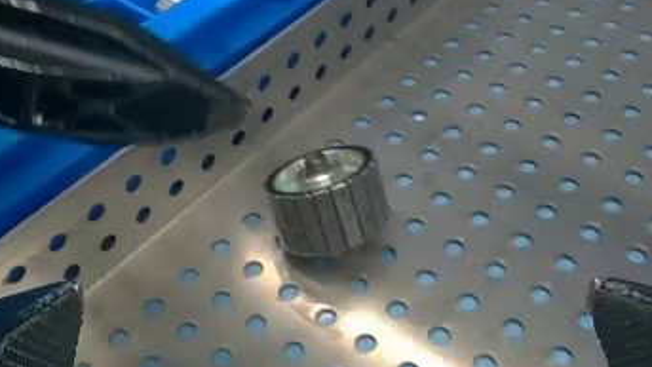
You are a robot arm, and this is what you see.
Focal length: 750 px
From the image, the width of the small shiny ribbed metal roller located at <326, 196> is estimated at 0.03 metres.
